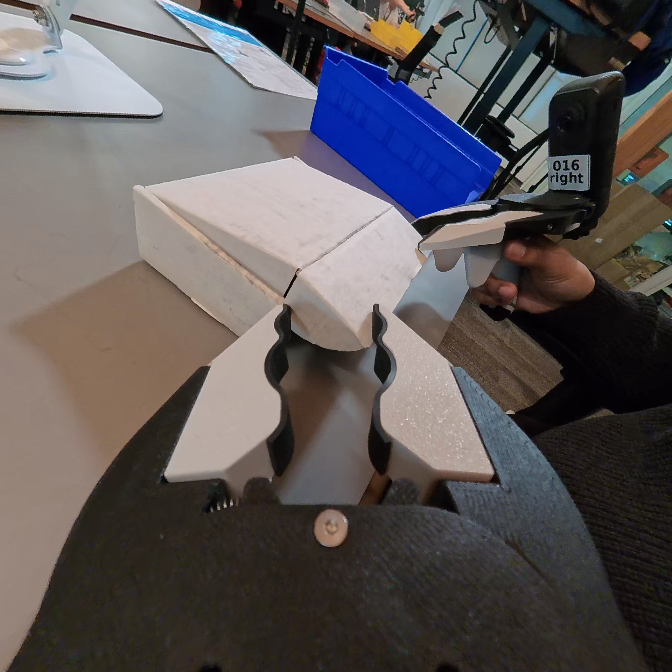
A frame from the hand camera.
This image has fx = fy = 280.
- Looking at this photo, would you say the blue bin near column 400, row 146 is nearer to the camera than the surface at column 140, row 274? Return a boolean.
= False
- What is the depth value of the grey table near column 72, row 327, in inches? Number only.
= 5.9
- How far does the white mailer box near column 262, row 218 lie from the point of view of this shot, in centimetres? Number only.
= 16.1
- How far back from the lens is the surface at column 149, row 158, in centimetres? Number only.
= 25.6
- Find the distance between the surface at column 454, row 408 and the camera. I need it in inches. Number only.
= 3.1
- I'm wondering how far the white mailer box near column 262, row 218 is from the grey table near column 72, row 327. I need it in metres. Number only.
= 0.117
